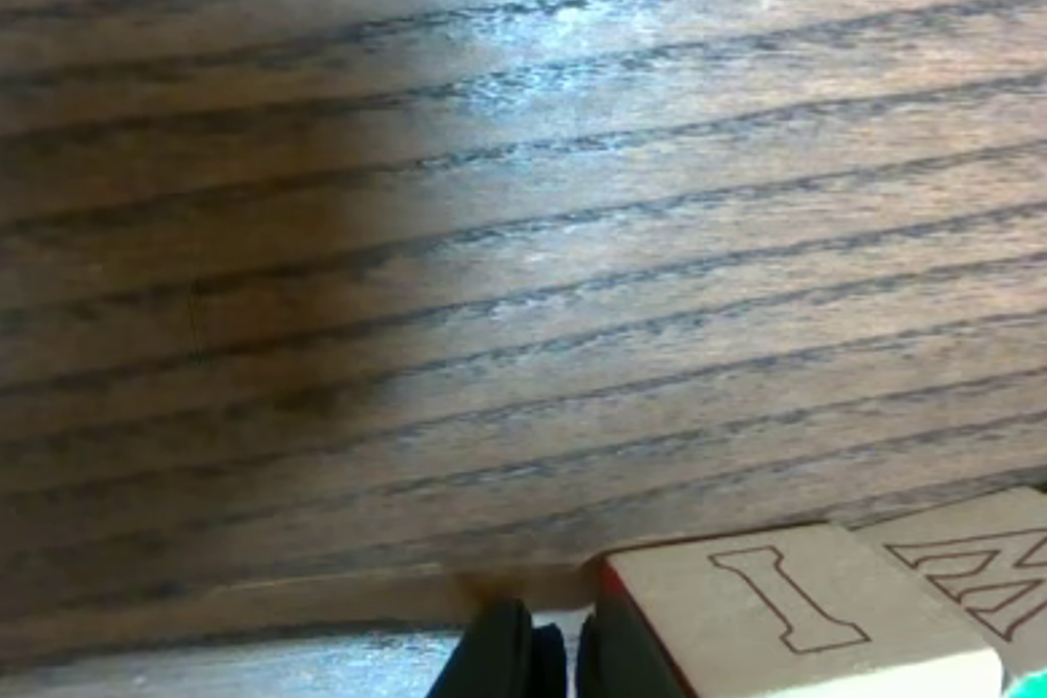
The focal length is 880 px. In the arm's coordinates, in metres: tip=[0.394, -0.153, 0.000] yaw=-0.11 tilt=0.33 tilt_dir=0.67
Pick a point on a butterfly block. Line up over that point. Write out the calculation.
Butterfly block: pixel (844, 680)
Where the gripper would land: (525, 643)
Error right in the image ≈ 0.024 m
Error up in the image ≈ 0.007 m (measured parallel to the ground, though from here the point appears below the landing spot)
Image right, in the arm's axes = (cos(yaw), sin(yaw)) = (cos(-0.11), sin(-0.11)) = (0.994, -0.110)
Image up, in the arm's axes = (-sin(yaw), cos(yaw)) = (0.110, 0.994)
Move = error right * image right + error up * image up = 0.024 * (0.994, -0.110) + 0.007 * (0.110, 0.994) = (0.025, 0.004) m
New position = tip + move = (0.394, -0.153) + (0.025, 0.004) = (0.419, -0.149) m
Length of the move = sqrt(0.025^2 + 0.004^2) = 0.025 m
Lined up to begin with (within 0.02 m)? 0.025 >= 0.02, so no
